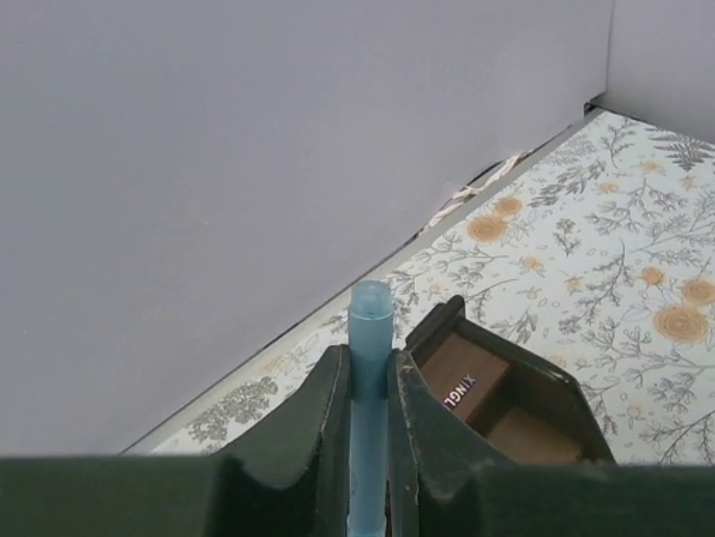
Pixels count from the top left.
(1) ok so the spot at pixel (306, 234) and the spot at pixel (160, 272), which one is further away from the camera in this shot
Solution: spot at pixel (306, 234)
(2) How far do you reckon the spot at pixel (160, 272) is from the spot at pixel (597, 278)? (in centimeters) Leave out the unit.
Solution: 37.6
(3) Need depth of the spot at pixel (148, 350) from the camera. (in centimeters) Leave out the unit.
Solution: 46.6
(4) For this image, determine the depth of the spot at pixel (74, 417). (in centimeters) Leave out the unit.
Solution: 44.8
(5) Is it more than 20 cm from the camera to the spot at pixel (597, 278)?
Solution: yes
(6) distance from the spot at pixel (306, 234) to the spot at pixel (74, 417)? (in centimeters) Leave out the unit.
Solution: 25.0
(7) Calculate the distance from the spot at pixel (261, 245) to the spot at pixel (148, 350). (in centimeters) Leave out the unit.
Solution: 13.0
(8) Does the spot at pixel (261, 245) or the spot at pixel (602, 16) sit farther from the camera?
Solution: spot at pixel (602, 16)
